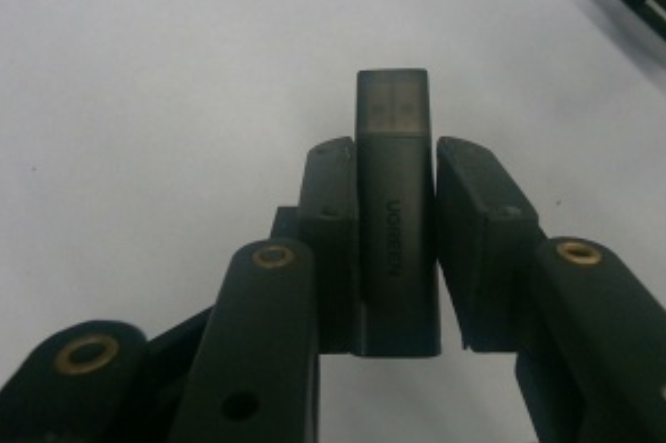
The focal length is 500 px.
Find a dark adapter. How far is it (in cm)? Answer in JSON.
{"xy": [396, 332], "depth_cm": 9.0}
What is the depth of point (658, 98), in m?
0.146
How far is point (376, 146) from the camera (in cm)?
9.7
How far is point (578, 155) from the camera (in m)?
0.144
